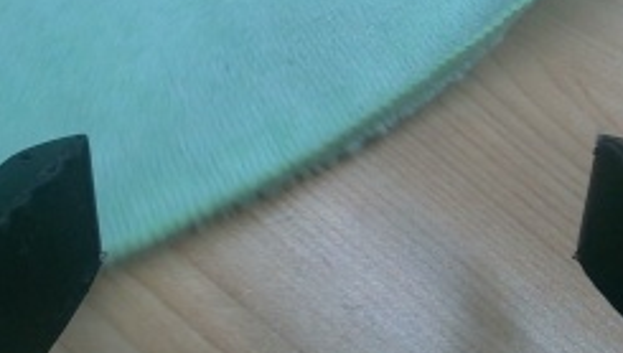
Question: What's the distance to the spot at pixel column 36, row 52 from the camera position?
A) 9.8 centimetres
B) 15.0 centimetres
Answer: B)

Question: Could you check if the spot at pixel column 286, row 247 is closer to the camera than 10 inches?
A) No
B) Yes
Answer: B)

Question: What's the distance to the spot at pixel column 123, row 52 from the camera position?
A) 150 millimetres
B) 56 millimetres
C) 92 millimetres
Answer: A)

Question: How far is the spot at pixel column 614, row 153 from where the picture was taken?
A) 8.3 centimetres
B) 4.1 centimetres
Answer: A)

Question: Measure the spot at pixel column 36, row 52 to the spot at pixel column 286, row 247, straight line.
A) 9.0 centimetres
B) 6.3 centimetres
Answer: A)

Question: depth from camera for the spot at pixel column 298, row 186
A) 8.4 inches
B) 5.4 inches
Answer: B)

